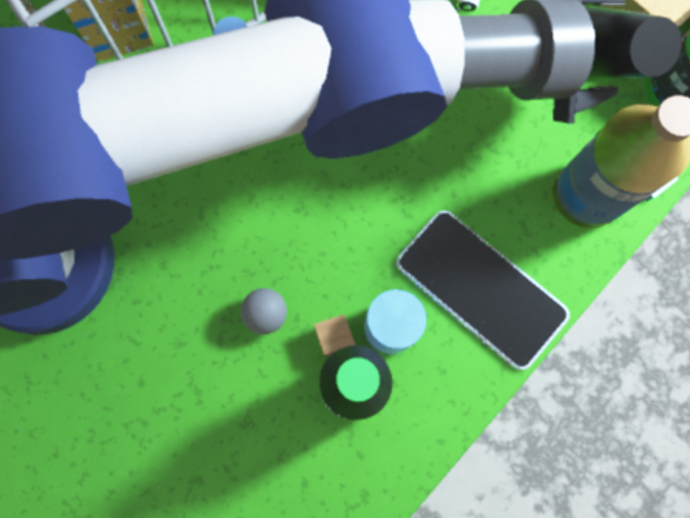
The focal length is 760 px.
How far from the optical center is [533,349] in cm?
71.0

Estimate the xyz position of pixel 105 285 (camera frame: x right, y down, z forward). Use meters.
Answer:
(-0.228, 0.026, 0.708)

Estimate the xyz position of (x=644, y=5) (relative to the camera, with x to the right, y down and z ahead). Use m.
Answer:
(0.274, -0.233, 0.704)

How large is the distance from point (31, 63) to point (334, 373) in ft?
0.999

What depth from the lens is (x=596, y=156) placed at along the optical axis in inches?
24.71

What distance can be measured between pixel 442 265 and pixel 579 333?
0.912m

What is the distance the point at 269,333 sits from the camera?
69.5 centimetres

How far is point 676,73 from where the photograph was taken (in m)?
0.708

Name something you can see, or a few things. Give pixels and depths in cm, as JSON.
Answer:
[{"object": "bottle", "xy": [355, 383], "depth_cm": 54.7}]

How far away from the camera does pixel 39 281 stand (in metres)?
0.568

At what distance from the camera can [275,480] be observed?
0.690 metres

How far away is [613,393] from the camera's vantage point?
59.99 inches

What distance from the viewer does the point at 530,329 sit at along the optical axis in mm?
714
